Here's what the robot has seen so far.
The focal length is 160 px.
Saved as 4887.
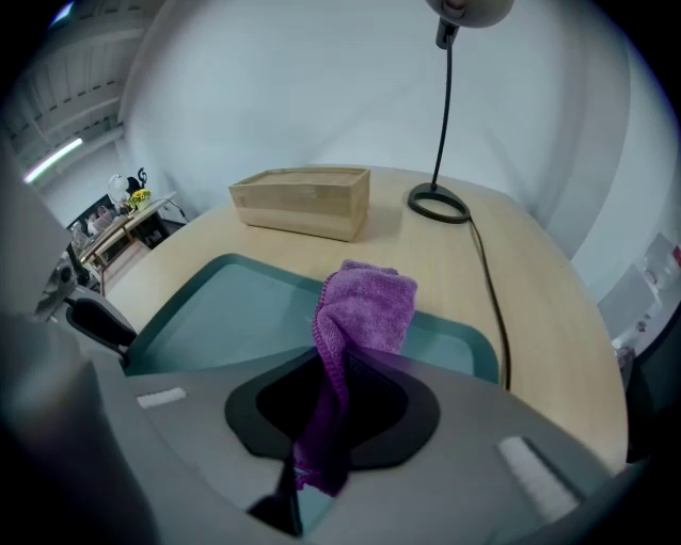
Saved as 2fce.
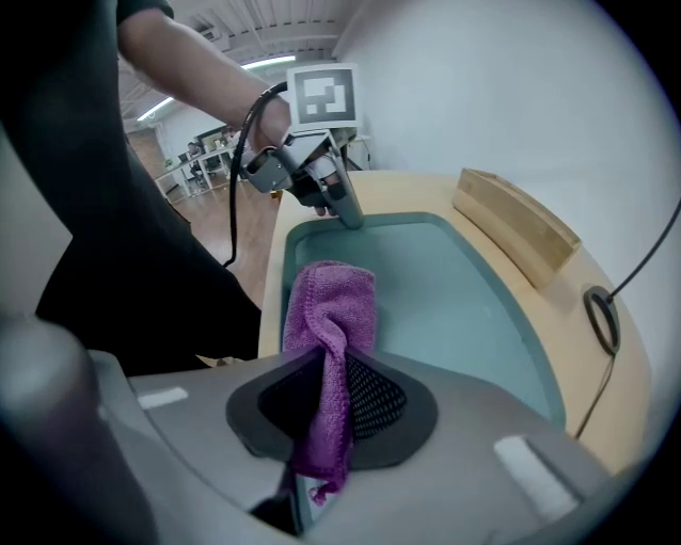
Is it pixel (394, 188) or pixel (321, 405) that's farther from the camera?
Pixel (394, 188)

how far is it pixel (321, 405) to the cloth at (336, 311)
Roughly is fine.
Roughly 0.07 meters

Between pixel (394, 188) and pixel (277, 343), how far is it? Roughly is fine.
Roughly 0.38 meters

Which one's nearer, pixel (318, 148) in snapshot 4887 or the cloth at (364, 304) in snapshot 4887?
The cloth at (364, 304) in snapshot 4887

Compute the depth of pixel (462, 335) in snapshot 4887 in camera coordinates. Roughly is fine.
Roughly 0.12 meters

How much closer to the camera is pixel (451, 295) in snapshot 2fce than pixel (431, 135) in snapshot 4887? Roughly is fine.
0.32 meters

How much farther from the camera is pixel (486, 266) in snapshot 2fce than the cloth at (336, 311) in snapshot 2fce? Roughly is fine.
Roughly 0.04 meters

